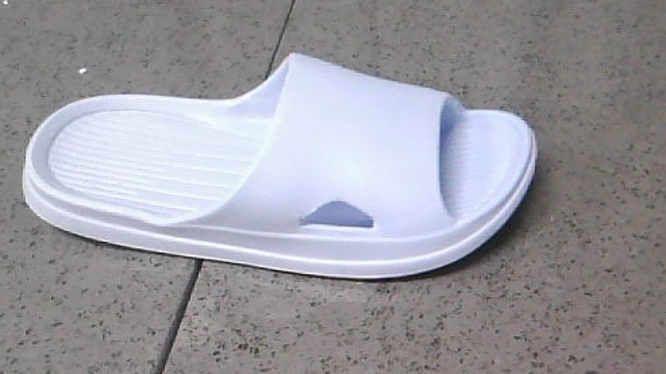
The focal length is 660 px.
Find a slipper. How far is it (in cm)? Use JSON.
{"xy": [334, 172], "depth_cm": 28.2}
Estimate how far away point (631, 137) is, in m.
0.37
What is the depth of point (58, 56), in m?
0.41
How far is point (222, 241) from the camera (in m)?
0.29
